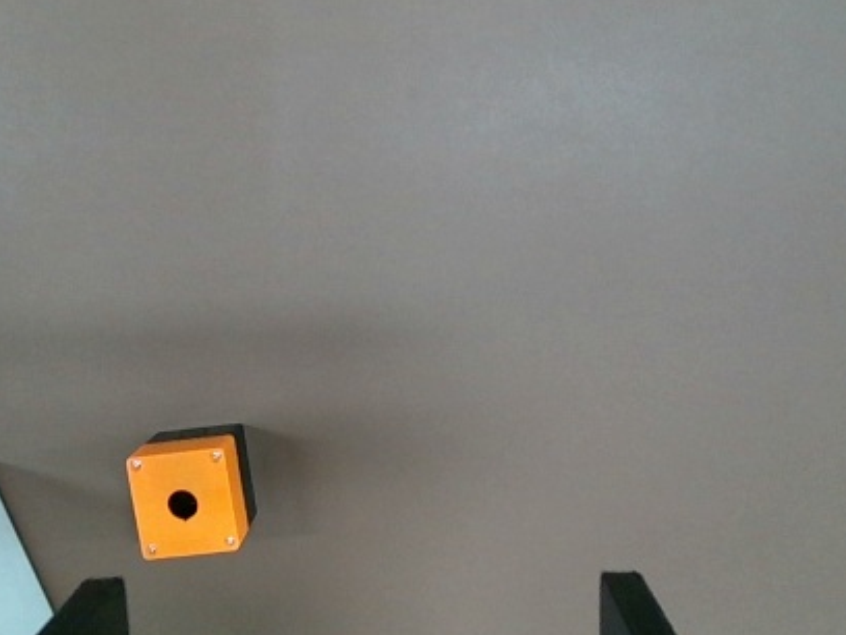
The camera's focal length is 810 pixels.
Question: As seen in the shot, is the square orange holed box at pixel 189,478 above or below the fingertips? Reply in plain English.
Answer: In the shot, the square orange holed box at pixel 189,478 is above the fingertips.

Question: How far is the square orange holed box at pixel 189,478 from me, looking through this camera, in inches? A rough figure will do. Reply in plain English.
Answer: The estimated depth of the square orange holed box at pixel 189,478 from the camera is 23 in.

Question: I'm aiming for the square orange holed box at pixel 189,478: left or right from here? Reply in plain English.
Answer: To center on the square orange holed box at pixel 189,478, the arm must translate left.

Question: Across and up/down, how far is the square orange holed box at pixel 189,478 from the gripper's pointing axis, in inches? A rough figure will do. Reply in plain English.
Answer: The sideways and vertical offset from the gripper's axis to the square orange holed box at pixel 189,478 is 6 in left and 5 in down.

